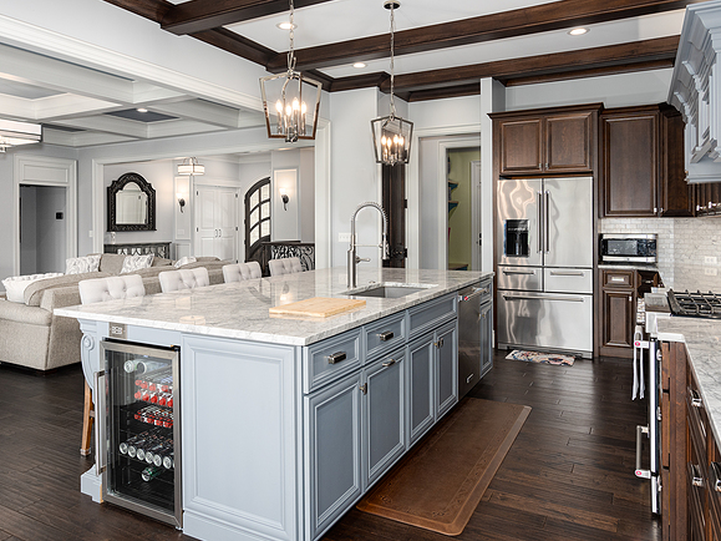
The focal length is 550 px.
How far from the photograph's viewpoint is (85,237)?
9615 mm

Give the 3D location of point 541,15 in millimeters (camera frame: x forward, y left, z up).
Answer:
(4199, -1369, 1946)

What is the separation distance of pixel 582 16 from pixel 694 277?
2700 mm

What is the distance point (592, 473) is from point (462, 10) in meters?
3.35

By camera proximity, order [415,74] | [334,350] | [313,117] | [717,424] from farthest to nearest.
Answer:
[415,74], [313,117], [334,350], [717,424]

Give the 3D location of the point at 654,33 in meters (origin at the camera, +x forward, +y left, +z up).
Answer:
(4.81, -2.52, 2.05)

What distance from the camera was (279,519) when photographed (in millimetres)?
2159

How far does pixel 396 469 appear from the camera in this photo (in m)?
3.08

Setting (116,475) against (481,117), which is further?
(481,117)

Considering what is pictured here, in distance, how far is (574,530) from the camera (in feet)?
8.16

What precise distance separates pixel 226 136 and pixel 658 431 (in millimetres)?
6804

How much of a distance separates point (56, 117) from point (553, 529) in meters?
7.37

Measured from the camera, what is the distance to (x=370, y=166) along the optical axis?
5.94m

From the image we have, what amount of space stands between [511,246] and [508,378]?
1.54 metres

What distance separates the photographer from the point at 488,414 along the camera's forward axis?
392cm

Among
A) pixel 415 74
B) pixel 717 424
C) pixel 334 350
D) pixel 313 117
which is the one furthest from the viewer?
pixel 415 74

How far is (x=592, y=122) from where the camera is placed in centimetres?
543

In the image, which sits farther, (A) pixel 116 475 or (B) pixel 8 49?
(B) pixel 8 49

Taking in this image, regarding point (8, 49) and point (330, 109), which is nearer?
point (8, 49)

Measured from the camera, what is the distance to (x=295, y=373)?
209cm

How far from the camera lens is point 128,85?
5.76 m

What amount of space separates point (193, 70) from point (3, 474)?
326 cm

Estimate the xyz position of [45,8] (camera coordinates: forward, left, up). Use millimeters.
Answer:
(3290, 1974, 1642)
